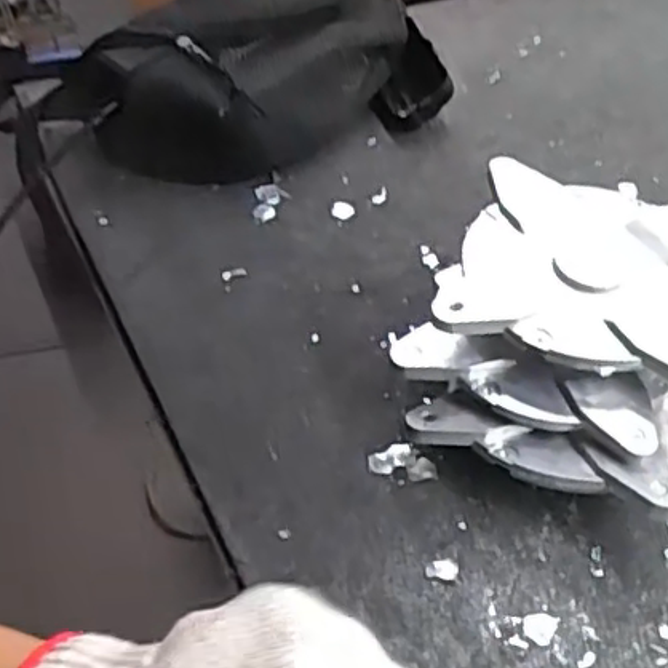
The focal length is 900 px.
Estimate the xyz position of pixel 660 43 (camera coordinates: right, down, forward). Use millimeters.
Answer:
(275, -241, 765)

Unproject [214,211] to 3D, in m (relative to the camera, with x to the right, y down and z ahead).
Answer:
(-0.078, -0.080, 0.637)

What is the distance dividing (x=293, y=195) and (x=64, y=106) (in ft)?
0.531

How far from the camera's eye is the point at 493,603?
1.375 ft

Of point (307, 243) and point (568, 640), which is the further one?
point (307, 243)

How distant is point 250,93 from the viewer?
632 millimetres

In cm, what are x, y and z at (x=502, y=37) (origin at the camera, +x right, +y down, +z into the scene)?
(14.7, -25.0, 79.7)

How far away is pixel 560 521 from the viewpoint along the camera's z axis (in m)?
0.448

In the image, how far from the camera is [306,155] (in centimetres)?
65.7

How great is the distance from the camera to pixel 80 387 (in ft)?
5.069

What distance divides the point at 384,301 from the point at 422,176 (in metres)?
0.136

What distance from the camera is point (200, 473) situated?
18.95 inches

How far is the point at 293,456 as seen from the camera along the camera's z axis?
0.487 meters

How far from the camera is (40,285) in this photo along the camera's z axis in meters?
1.524

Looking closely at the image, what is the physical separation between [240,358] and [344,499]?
4.45 inches

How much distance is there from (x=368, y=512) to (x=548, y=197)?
204mm

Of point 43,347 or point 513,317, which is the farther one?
point 43,347

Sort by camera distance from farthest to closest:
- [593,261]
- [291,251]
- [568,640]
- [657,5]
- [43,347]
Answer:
[43,347] → [657,5] → [291,251] → [593,261] → [568,640]

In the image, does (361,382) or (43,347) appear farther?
(43,347)

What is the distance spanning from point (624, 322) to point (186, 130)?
335mm

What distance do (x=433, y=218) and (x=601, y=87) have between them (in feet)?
0.751

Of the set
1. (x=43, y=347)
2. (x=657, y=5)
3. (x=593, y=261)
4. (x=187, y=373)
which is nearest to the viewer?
(x=593, y=261)

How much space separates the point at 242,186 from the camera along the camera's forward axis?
647mm
